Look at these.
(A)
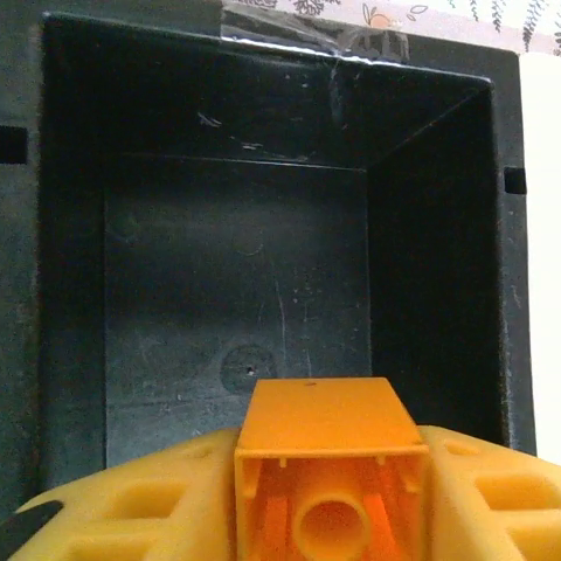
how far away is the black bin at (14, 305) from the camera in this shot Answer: roughly 80 millimeters
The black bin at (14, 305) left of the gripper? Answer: yes
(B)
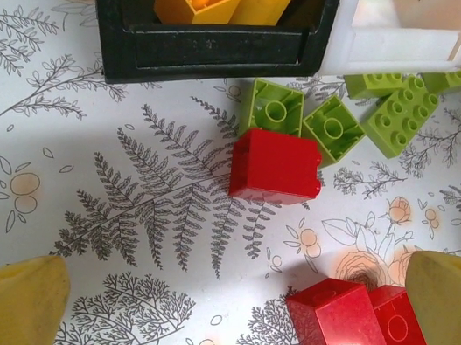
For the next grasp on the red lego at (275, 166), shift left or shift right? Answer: right
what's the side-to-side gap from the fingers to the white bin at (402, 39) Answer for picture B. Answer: 106 millimeters right
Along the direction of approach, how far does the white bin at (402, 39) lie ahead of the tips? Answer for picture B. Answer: roughly 151 millimeters
